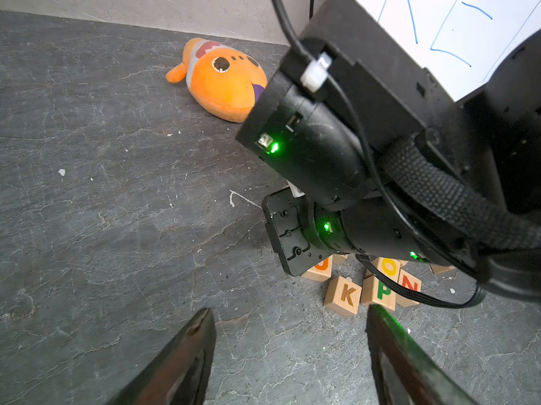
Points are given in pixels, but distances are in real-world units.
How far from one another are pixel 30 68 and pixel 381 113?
51.2 centimetres

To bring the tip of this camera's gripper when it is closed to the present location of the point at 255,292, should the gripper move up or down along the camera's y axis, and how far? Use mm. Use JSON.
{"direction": "down", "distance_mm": 50}

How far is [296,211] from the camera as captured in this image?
0.19 m

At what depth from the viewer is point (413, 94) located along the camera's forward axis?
76mm

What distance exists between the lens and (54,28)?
0.41m

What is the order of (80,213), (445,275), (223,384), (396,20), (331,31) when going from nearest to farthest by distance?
(331,31) → (223,384) → (80,213) → (445,275) → (396,20)

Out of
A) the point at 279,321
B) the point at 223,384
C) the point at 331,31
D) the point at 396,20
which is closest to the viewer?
the point at 331,31

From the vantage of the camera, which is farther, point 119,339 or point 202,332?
point 119,339

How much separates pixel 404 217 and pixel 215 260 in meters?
0.23

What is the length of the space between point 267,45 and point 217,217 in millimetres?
407

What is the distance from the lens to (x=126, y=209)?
0.29 m

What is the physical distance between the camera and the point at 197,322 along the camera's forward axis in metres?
0.09

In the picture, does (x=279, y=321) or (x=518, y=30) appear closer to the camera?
(x=279, y=321)

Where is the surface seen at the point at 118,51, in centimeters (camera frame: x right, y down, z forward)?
(-26.2, -24.6, 41.0)

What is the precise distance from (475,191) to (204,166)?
312mm

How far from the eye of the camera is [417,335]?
0.27 metres

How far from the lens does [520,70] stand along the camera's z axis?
7.9 centimetres

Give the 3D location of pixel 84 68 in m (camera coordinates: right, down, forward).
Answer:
(-0.293, -0.201, 0.380)

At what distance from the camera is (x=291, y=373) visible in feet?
0.79

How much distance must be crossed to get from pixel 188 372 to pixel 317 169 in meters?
0.08

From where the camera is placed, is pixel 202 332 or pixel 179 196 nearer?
pixel 202 332

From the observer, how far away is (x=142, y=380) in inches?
2.75

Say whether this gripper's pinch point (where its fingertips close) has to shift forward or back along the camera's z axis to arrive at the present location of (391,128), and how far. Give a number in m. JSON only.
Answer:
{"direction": "back", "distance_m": 0.018}

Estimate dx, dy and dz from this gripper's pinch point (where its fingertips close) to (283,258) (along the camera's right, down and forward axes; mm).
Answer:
(3, -4, 90)

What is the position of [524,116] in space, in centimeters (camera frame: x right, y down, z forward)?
(9.3, -2.9, 7.3)

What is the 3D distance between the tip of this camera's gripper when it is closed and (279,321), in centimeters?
18.0

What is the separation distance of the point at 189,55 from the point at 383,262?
0.38 m
